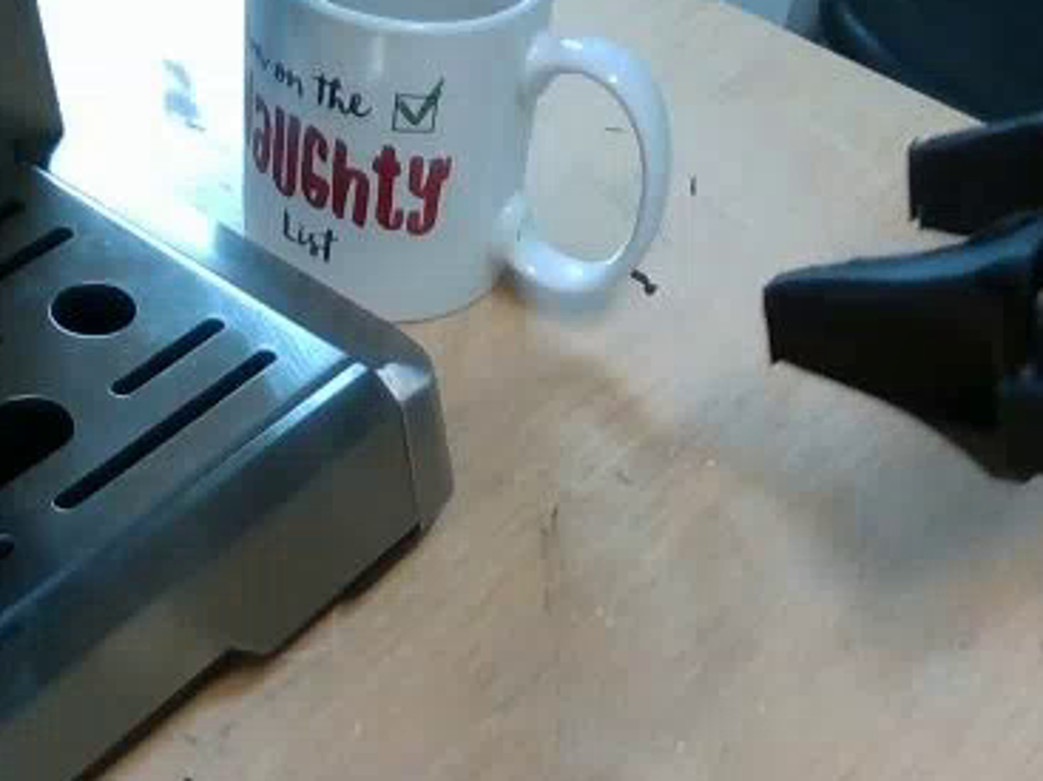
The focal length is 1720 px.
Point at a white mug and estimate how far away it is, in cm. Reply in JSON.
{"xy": [402, 46], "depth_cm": 42.0}
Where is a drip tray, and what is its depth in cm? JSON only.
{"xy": [18, 461], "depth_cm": 37.2}
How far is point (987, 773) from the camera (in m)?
0.409
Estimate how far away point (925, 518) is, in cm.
46.5
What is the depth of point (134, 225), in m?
0.415
